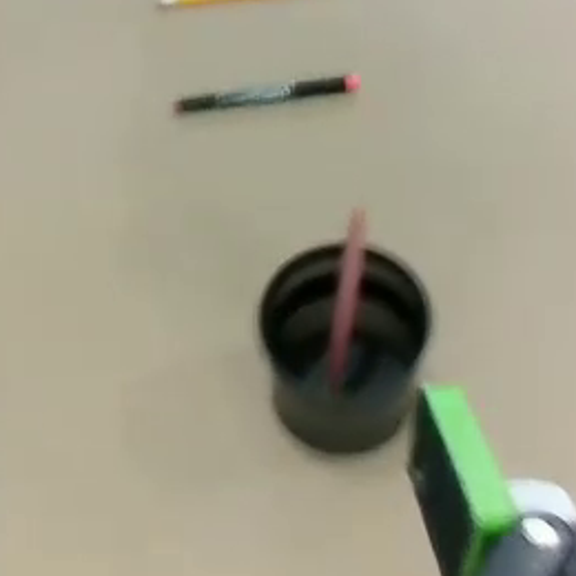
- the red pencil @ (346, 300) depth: 371 millimeters
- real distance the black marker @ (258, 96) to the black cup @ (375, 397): 277 millimeters
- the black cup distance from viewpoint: 352 millimeters
